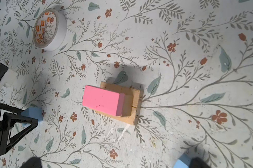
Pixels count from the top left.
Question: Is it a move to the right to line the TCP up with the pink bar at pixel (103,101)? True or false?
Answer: false

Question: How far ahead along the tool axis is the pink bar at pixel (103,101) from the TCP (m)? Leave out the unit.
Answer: 0.128

